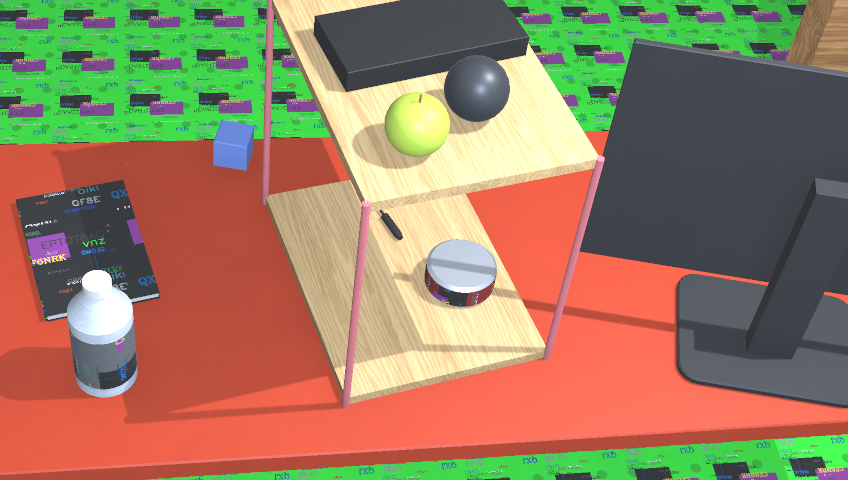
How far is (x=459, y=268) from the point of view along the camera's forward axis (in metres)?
1.644

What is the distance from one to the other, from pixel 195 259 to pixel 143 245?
0.064 meters

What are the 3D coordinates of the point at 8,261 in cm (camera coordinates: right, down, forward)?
(-49.3, 2.6, 164.2)

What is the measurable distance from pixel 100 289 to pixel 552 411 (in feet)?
1.716

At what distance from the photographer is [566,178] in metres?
1.837

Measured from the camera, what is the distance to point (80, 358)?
4.866 ft

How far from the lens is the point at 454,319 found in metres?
1.635

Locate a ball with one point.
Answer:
(476, 88)

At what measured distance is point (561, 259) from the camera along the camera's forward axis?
5.697 feet

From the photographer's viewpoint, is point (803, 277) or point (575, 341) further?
point (575, 341)

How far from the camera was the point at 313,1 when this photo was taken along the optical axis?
1.513m

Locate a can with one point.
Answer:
[460,273]

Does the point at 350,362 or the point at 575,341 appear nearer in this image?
the point at 350,362

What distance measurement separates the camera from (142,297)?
1619mm

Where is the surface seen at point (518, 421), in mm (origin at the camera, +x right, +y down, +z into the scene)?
(107, 205, 1561)

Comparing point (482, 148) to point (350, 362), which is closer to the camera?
point (482, 148)

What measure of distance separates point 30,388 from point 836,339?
94.9 centimetres

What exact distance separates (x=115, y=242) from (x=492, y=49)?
1.740 feet

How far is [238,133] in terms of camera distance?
176.8 cm
